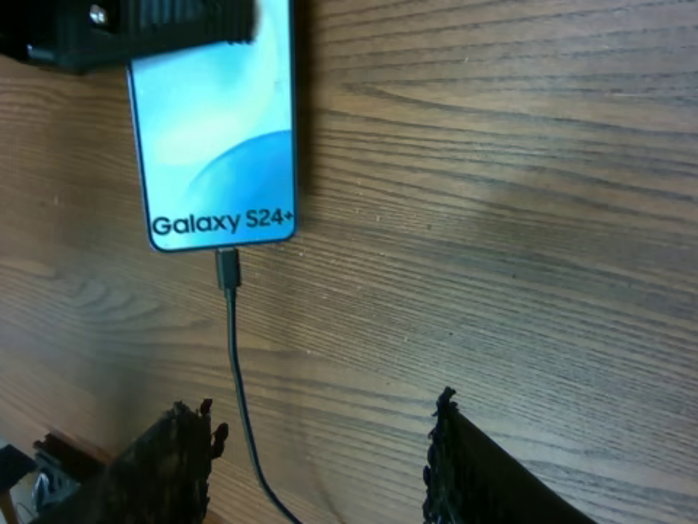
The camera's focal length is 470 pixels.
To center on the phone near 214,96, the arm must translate left.
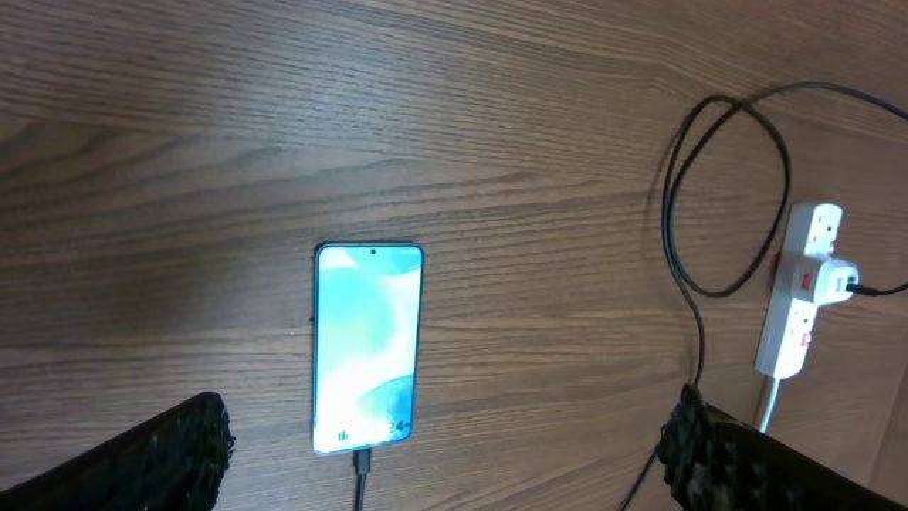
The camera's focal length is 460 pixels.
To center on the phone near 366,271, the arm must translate left.
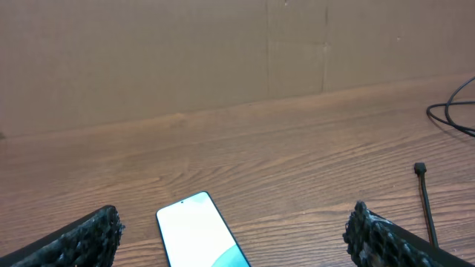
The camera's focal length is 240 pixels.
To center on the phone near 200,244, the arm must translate left.
